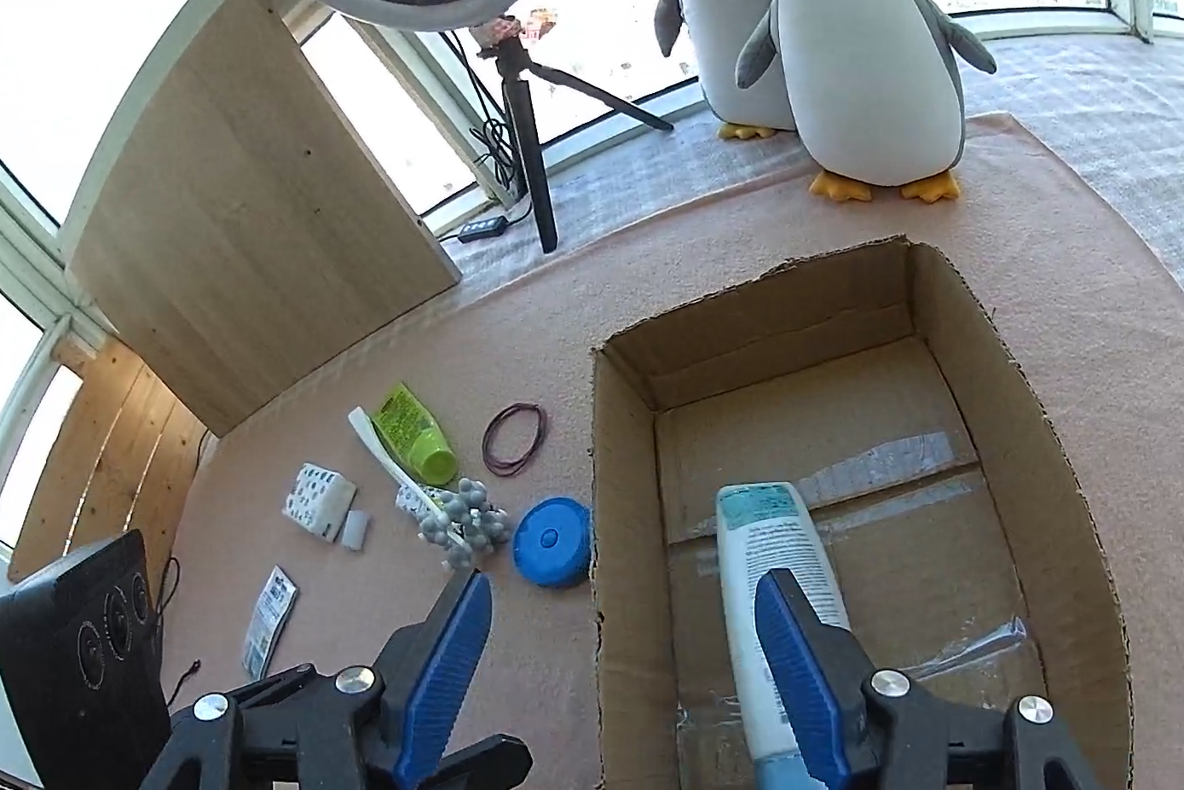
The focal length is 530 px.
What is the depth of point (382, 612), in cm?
31.8
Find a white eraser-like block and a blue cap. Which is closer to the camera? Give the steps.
White eraser-like block: at (321, 494), depth: about 37.4 cm
Blue cap: at (549, 536), depth: about 27.1 cm
Compare the depths: 27.1 < 37.4
Closer to the camera: blue cap
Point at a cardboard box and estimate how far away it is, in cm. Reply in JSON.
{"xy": [857, 374], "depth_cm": 24.3}
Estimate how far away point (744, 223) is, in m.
0.344
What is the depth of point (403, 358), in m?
0.468
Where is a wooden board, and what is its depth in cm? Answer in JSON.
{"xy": [245, 240], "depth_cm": 43.8}
